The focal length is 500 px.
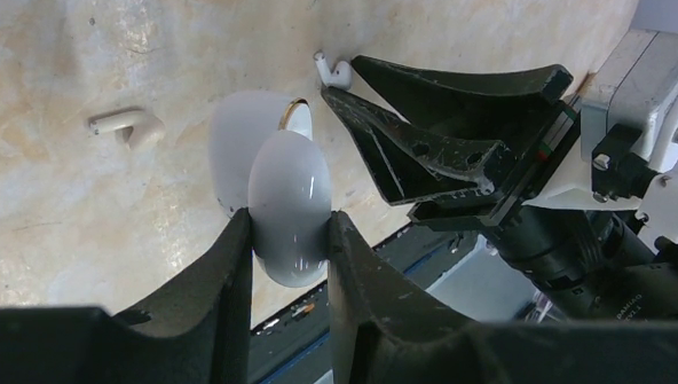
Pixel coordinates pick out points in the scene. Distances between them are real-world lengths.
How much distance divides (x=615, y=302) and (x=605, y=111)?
0.115 meters

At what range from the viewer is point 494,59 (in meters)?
0.448

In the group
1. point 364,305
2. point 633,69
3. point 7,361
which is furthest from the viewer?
point 633,69

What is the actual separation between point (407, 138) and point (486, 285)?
21.31 inches

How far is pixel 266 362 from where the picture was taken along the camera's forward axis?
1.312 feet

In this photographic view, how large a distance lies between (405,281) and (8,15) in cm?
16.4

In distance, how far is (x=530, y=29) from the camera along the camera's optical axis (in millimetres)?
474

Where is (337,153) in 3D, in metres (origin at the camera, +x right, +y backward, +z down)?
(-0.002, -0.342, -0.027)

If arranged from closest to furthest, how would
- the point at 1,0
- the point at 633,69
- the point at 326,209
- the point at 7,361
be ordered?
1. the point at 7,361
2. the point at 326,209
3. the point at 1,0
4. the point at 633,69

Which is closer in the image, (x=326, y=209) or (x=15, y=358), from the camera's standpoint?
(x=15, y=358)

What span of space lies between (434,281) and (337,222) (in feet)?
1.530

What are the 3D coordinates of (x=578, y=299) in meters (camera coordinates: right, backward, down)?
(0.122, -0.268, 0.055)

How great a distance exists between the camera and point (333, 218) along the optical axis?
14.0 centimetres

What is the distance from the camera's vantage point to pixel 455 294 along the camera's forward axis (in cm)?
66.0

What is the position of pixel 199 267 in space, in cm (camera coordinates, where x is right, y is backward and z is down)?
(-2.8, -9.9, 1.5)

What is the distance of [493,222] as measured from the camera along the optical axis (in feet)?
0.769

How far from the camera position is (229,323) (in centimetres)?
7.9

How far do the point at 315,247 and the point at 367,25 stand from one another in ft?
0.668

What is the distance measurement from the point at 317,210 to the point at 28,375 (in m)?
0.105

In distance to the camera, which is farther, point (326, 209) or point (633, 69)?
point (633, 69)

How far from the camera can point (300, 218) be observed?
13.1 centimetres

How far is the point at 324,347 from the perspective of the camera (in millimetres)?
453
